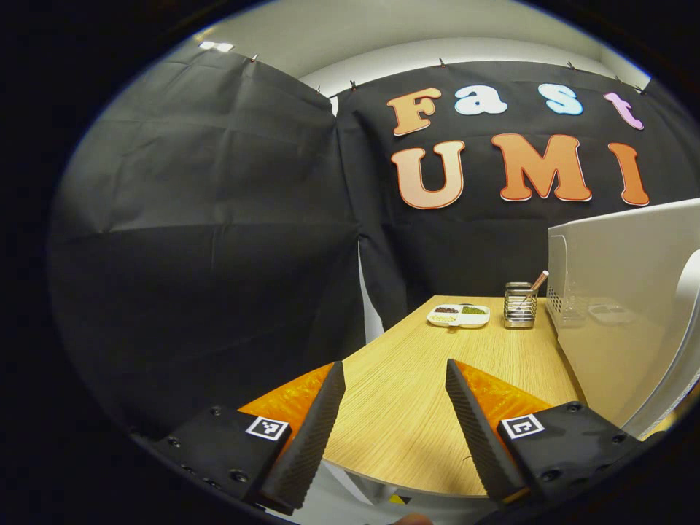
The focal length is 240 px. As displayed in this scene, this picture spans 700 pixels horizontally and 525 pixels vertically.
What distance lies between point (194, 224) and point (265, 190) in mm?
270

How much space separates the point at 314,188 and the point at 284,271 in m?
0.387

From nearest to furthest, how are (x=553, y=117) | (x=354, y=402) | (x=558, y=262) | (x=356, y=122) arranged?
1. (x=354, y=402)
2. (x=558, y=262)
3. (x=553, y=117)
4. (x=356, y=122)

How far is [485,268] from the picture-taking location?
77.3cm

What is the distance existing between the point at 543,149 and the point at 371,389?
0.980 meters

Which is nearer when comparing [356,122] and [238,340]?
[238,340]

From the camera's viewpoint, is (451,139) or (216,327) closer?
(216,327)

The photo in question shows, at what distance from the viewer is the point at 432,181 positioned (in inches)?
32.22

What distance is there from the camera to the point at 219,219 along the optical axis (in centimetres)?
56.0

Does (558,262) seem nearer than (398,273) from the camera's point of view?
Yes

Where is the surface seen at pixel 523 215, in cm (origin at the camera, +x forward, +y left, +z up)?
(64.1, -60.0, 19.6)

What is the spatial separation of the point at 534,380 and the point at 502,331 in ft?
0.739

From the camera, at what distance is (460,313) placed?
1.837 ft

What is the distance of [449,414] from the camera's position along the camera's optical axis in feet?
0.646

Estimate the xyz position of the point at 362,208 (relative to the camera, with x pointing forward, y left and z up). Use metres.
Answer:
(1.022, -0.049, 0.273)

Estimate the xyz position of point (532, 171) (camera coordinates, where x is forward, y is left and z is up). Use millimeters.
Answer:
(580, -628, 380)

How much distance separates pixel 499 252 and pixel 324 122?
1.055 m

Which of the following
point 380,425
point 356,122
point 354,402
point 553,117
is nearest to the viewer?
point 380,425

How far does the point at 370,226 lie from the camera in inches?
40.46

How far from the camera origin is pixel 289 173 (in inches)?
30.32

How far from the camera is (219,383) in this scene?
0.516 metres

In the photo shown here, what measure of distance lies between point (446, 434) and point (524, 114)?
43.94 inches

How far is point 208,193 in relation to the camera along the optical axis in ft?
1.763
